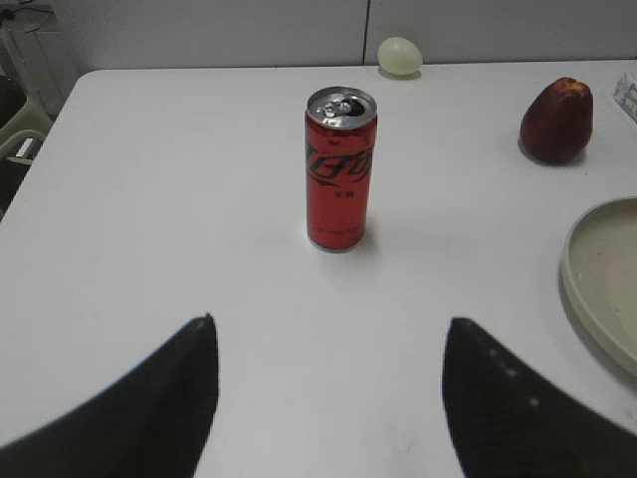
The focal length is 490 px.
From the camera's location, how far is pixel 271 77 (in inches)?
24.81

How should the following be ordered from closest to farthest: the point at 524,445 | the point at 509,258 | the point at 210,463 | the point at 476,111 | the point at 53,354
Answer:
the point at 524,445
the point at 210,463
the point at 53,354
the point at 509,258
the point at 476,111

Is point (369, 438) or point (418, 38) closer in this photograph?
point (369, 438)

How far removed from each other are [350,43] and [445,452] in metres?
0.503

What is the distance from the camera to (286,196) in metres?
0.475

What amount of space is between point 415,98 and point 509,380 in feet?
1.823

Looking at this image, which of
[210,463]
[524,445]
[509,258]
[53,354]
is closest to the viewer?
[524,445]

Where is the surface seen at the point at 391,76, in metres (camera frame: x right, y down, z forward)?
(0.091, -0.194, 0.639)

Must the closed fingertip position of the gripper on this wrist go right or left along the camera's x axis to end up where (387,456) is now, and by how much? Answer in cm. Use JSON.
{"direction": "right", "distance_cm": 3.9}

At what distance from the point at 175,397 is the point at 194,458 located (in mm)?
21

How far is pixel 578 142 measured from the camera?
487 mm

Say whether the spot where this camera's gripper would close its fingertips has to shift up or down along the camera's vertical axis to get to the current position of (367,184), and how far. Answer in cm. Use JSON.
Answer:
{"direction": "up", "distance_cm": 6.5}

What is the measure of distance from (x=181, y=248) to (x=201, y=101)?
9.20 inches

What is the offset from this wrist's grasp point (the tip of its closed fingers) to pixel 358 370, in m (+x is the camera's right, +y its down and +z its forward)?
(0.024, 0.072, 0.230)

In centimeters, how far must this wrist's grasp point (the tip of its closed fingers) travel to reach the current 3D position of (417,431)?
23.4

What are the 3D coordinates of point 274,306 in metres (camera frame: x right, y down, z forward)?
(-0.037, 0.064, 0.386)

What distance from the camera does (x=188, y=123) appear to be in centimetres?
55.2

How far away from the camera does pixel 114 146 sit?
520mm

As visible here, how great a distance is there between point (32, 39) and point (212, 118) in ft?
3.840

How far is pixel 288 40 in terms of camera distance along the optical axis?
2.059ft

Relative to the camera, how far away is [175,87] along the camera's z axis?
605 millimetres

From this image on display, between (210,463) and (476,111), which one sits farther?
(476,111)

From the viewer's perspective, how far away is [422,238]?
1.448 ft

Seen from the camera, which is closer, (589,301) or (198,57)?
(589,301)

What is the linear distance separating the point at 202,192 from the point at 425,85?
32.6cm

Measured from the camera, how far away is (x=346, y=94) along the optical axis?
1.178 ft

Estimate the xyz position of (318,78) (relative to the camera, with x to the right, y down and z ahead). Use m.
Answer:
(-0.005, -0.190, 0.631)
